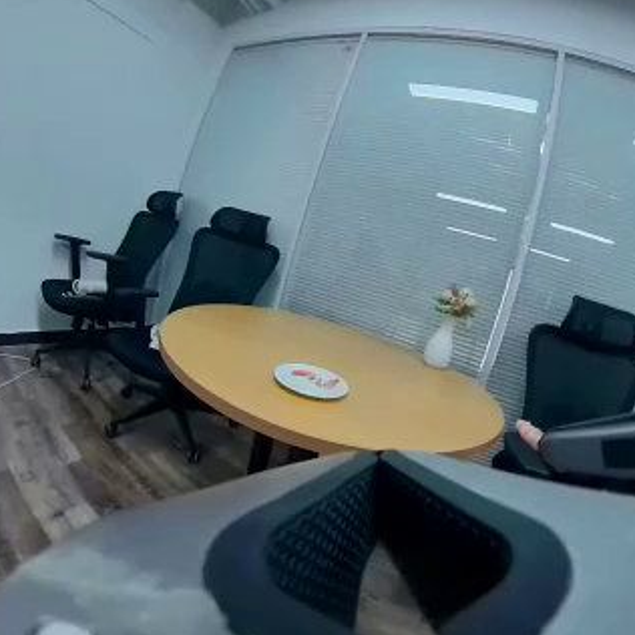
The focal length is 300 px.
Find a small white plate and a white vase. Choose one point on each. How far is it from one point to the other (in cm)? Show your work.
Small white plate: pixel (308, 380), depth ~ 58.6 cm
White vase: pixel (437, 354), depth ~ 104.0 cm
Offset in the image plane ~ 37.2 cm
Depth offset = 104.0 - 58.6 = 45.4 cm
Straight-line distance = sqrt(offset in the image plane**2 + depth offset**2) = sqrt(37.2**2 + 45.4**2) = 58.7 cm
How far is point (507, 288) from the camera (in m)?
1.184
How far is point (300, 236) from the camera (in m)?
1.511
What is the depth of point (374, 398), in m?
0.607
